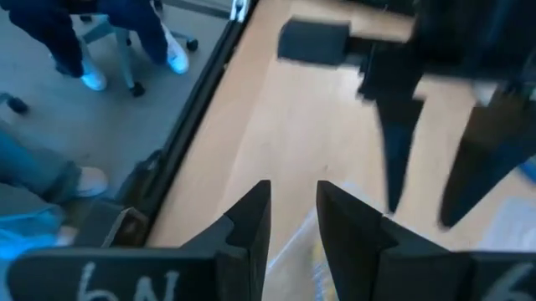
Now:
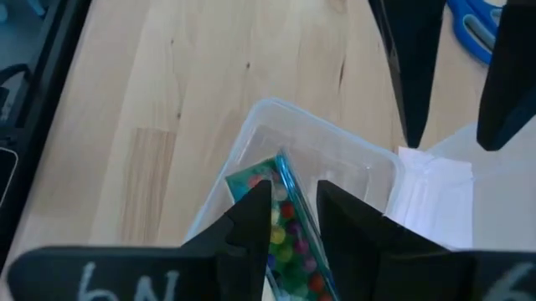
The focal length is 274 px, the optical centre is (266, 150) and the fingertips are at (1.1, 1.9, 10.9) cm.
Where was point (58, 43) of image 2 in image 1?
[184, 136]
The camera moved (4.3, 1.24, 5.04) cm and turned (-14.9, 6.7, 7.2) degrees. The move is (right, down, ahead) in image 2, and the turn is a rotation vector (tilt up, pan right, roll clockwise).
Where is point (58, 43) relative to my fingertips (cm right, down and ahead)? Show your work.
Match in image 1: (184, 136)
Lens distortion: small
Without the rotation = (184, 136) rotated by (14.9, -6.7, -7.2) degrees = (137, 73)
Parallax in x = 137 - 58 = 79 px
Pixels from centre = 137 - 266 = -129 px
Depth = (focal length · move right - pixels from centre · move ahead) / parallax = (274 · 4.3 - (-129) · 5.04) / 79 = (1178.2 - (-650.16)) / 79 = 1828.36 / 79 = 23.1 cm
Right of the camera ≈ -17.8 cm
Down from the camera ≈ -9.2 cm
From the fingertips = (right, down, depth) - fingertips = (-17.8, -9.2, 23.1) - (1.1, 1.9, 10.9) = (-18.9, -11.1, 12.2) cm
Would the fingertips close on that exact spot? no
